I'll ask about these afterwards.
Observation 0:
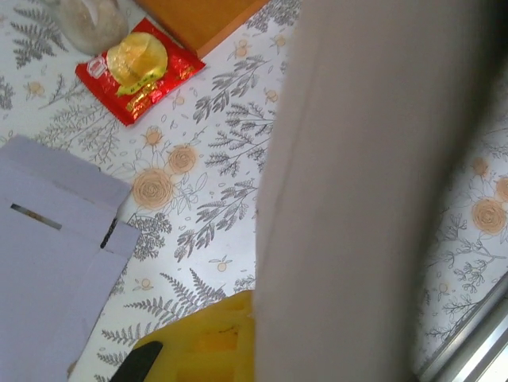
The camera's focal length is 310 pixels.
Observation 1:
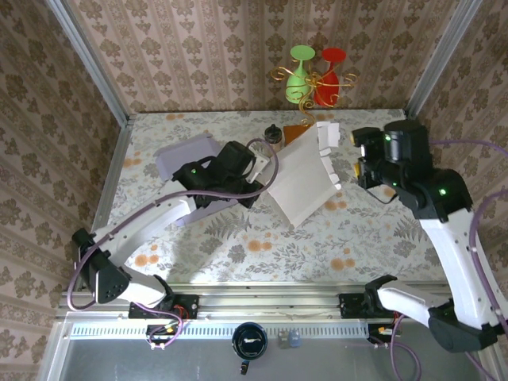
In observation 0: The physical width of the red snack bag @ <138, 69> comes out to 2.7 inches.
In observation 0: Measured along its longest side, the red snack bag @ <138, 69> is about 3.8 inches.
